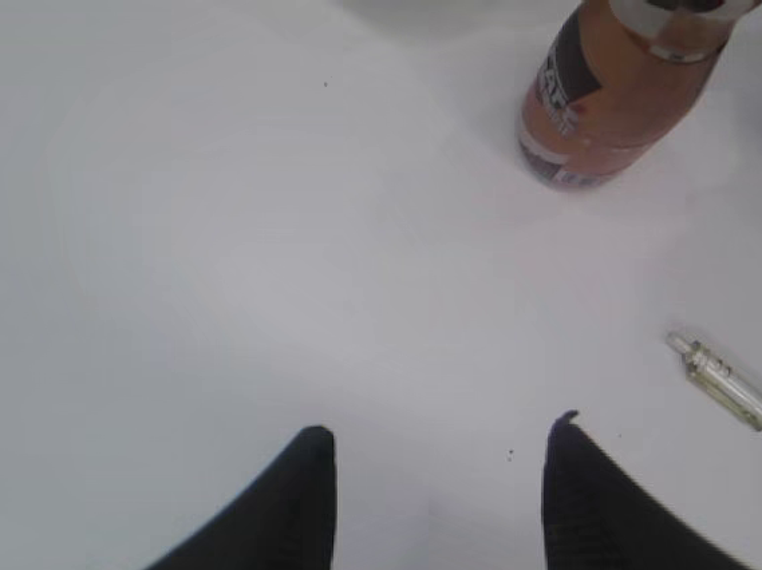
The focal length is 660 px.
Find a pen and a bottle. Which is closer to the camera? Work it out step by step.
Pen: pixel (706, 368), depth ~ 29.8 cm
Bottle: pixel (630, 63), depth ~ 21.7 cm
Compare the depths: 21.7 < 29.8
Closer: bottle
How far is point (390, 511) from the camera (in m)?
0.28
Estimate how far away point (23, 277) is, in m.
0.28
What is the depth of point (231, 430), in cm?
28.2
